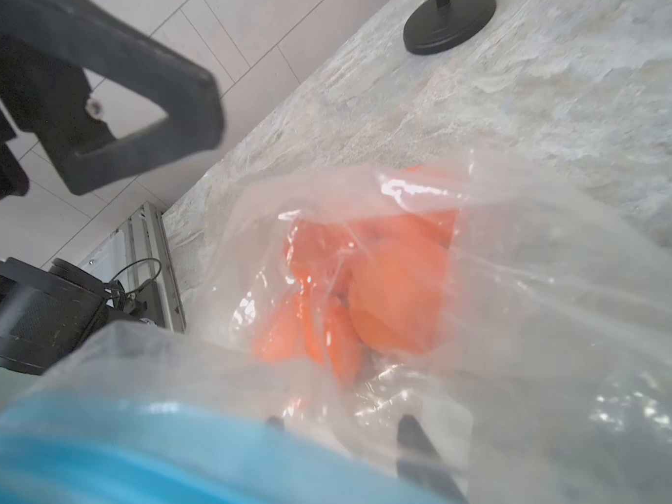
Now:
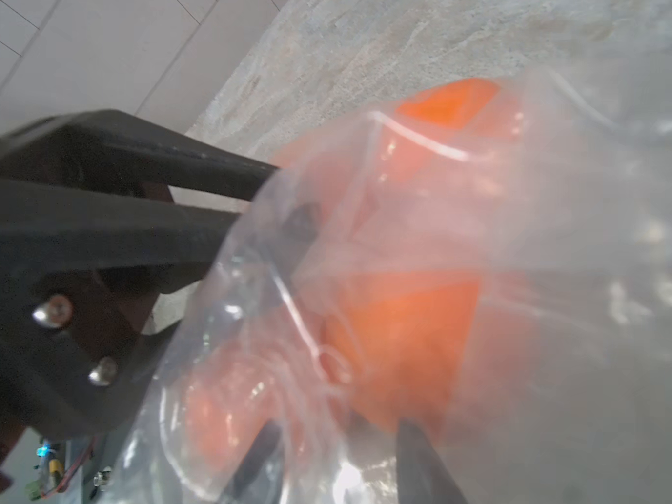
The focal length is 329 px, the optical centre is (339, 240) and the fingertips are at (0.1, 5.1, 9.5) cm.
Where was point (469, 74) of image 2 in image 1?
[438, 155]
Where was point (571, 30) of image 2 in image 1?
[497, 138]
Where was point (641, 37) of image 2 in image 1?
[533, 149]
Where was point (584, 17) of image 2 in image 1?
[505, 132]
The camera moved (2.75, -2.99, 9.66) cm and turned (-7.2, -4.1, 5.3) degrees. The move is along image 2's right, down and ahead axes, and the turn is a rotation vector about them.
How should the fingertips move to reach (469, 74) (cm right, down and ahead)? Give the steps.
In image 1: (438, 155)
Lens distortion: small, but non-square pixels can throw off triangulation
Depth by eye ≈ 21.9 cm
Right of the camera ≈ 8.7 cm
Down from the camera ≈ -10.3 cm
Offset = (right, down, depth) - fingertips = (8.7, -10.3, 21.9) - (0.1, 5.1, 9.5) = (8.6, -15.4, 12.4) cm
Between the fingers? no
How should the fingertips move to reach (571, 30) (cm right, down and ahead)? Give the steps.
In image 1: (497, 138)
Lens distortion: small
With the camera's turn undone = (497, 138) rotated by (7.2, 4.1, -5.3) degrees = (523, 69)
Parallax in x = 523 - 571 = -48 px
Pixels from centre = 523 - 339 = 184 px
Depth = (focal length × move right - pixels from centre × move ahead) / parallax = (329 × 2.75 - 184 × 9.66) / (-48) = (904.75 - 1777.44) / (-48) = -872.69 / (-48) = 18.2 cm
Right of the camera ≈ 12.9 cm
Down from the camera ≈ -10.9 cm
Offset = (right, down, depth) - fingertips = (12.9, -10.9, 18.2) - (0.1, 5.1, 9.5) = (12.8, -16.0, 8.7) cm
Between the fingers? no
